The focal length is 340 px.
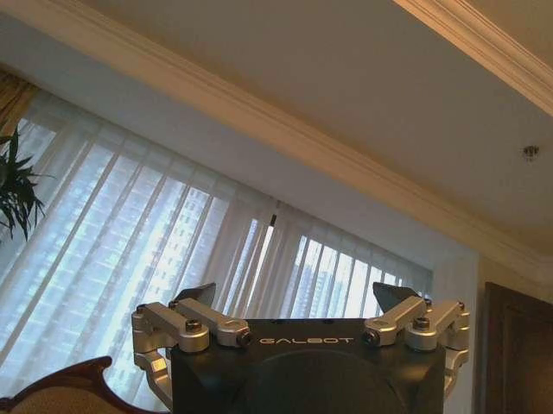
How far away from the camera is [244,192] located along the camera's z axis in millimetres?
2891

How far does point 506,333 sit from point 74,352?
278.7 cm

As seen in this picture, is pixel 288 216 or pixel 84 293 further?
pixel 288 216

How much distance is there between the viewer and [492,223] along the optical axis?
2.43 m

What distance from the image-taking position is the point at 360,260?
3.21 meters

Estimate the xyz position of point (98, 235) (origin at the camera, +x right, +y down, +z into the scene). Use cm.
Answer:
(-122.9, 18.2, 234.5)

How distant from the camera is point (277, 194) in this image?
8.544 feet

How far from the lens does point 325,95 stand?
1806mm

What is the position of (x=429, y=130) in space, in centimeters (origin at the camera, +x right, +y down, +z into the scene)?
(81.5, -42.3, 180.6)

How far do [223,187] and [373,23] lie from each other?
1.78 m

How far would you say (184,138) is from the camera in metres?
2.26

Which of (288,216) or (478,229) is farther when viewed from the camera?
(288,216)

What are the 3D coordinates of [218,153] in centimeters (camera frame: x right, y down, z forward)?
(-39.7, -38.1, 231.8)

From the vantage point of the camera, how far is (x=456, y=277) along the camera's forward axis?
2604 millimetres

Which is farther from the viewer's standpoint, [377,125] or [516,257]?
[516,257]

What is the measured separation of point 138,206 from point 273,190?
1.00 meters

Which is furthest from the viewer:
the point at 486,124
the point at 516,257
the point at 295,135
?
the point at 516,257

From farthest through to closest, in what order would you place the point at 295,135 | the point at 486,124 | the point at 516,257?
the point at 516,257, the point at 295,135, the point at 486,124

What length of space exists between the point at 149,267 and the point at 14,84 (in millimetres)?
1513

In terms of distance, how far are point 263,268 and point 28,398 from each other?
5.530 feet

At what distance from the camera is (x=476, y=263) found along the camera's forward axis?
2.49 meters

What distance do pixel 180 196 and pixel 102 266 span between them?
2.436 ft

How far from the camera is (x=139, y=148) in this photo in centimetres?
262.0
